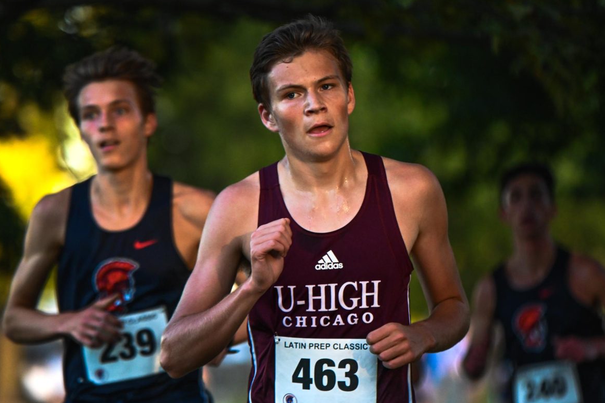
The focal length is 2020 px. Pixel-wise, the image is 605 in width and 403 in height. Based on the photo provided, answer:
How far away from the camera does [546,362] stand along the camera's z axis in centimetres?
1292

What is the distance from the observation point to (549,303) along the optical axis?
13.1 m

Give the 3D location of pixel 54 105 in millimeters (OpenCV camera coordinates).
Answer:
(-2118, -815, 17262)

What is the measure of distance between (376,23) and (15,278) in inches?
144

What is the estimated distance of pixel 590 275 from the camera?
12.9 m

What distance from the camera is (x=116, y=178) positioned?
10.5 meters

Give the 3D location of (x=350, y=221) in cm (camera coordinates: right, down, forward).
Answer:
(17, 7, 739)

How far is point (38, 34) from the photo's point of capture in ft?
50.7

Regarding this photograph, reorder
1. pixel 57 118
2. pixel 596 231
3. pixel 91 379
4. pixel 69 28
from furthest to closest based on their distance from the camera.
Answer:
1. pixel 596 231
2. pixel 57 118
3. pixel 69 28
4. pixel 91 379

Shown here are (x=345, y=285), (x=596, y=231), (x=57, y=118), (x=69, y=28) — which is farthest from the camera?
(x=596, y=231)

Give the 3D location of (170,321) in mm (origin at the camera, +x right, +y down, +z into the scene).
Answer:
(-473, 431, 7238)

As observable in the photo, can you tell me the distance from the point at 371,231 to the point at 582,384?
18.8 ft

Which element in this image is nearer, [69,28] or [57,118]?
[69,28]

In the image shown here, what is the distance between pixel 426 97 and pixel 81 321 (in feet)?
33.2

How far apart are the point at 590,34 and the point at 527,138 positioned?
21.9 ft

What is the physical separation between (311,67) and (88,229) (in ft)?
10.2

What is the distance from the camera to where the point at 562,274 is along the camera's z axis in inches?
518

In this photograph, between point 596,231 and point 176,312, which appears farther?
point 596,231

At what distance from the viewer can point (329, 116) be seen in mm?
7160

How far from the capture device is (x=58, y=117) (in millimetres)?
19980

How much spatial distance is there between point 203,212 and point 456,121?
329 inches

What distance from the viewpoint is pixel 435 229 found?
7.68 metres
